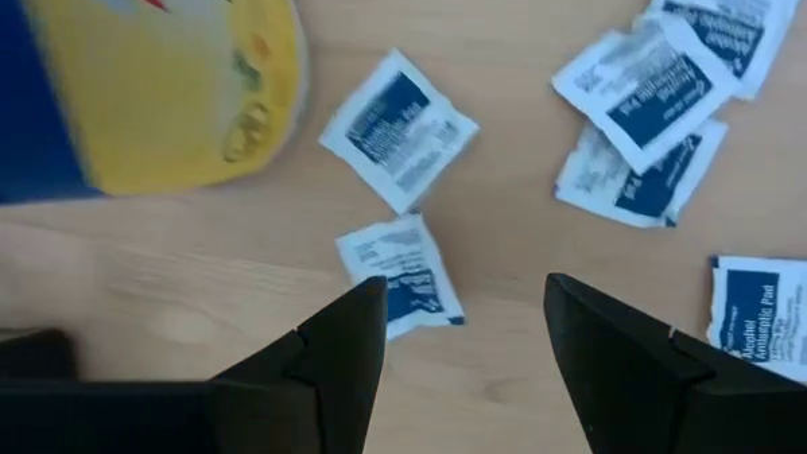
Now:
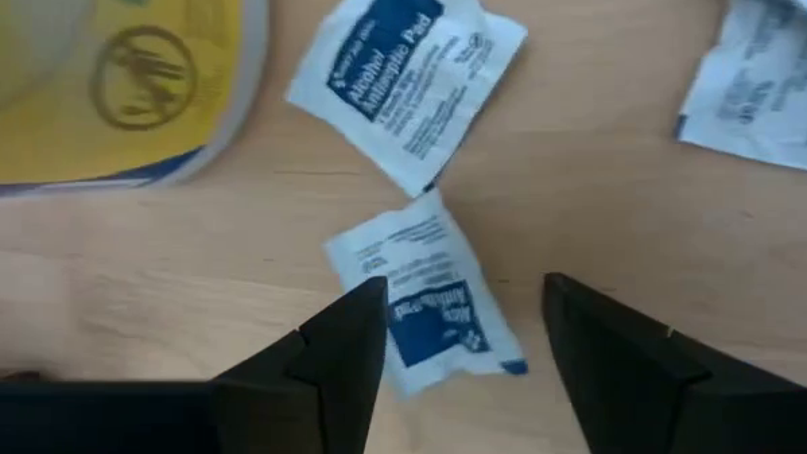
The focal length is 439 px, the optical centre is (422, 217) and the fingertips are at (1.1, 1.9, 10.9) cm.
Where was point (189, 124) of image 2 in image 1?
[255, 157]
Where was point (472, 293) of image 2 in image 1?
[434, 275]
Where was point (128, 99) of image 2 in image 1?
[236, 145]
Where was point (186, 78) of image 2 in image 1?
[264, 131]
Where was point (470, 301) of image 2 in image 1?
[433, 280]
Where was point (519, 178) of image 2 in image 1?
[466, 209]
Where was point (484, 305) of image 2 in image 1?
[442, 283]
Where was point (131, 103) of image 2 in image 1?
[236, 147]
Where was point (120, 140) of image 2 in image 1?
[219, 167]
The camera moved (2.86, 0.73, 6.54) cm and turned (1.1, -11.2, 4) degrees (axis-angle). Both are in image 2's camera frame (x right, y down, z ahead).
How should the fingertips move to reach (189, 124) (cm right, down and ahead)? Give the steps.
Match in image 1: (255, 157)
Lens distortion: small
With the camera's turn undone = (255, 157) rotated by (-1.1, 11.2, -4) degrees = (345, 177)
Disparity in x = 345 − 189 = 156 px
Pixels from centre = 345 − 422 = -77 px
Depth = (focal length × move right − pixels from centre × move ahead) / disparity = (439 × 2.86 − (-77) × 6.54) / 156 = (1255.54 − (-503.58)) / 156 = 1759.12 / 156 = 11.3 cm
Right of the camera = (x − centre x) × depth / focal length = (189 − 422) × 11.3 / 439 = -6.0 cm
Down from the camera = (y − centre y) × depth / focal length = (124 − 217) × 11.3 / 439 = -2.4 cm
From the fingertips = (right, down, depth) − fingertips = (-6.0, -2.4, 11.3) − (1.1, 1.9, 10.9) = (-7.1, -4.3, 0.4) cm
Would closing now pinch that exact spot? no
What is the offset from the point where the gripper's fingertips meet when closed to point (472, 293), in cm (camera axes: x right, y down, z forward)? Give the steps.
Match in image 1: (434, 275)
Lens distortion: small
With the camera's turn undone = (434, 275) rotated by (-1.1, 11.2, -4) degrees = (526, 281)
Disparity in x = 526 − 472 = 54 px
Pixels from centre = 526 − 422 = 104 px
Depth = (focal length × move right − pixels from centre × move ahead) / disparity = (439 × 2.86 − 104 × 6.54) / 54 = (1255.54 − 680.16) / 54 = 575.38 / 54 = 10.7 cm
Right of the camera = (x − centre x) × depth / focal length = (472 − 422) × 10.7 / 439 = 1.2 cm
Down from the camera = (y − centre y) × depth / focal length = (293 − 217) × 10.7 / 439 = 1.9 cm
From the fingertips = (right, down, depth) − fingertips = (1.2, 1.9, 10.7) − (1.1, 1.9, 10.9) = (0.1, 0.0, -0.2) cm
Would closing now pinch that exact spot? yes
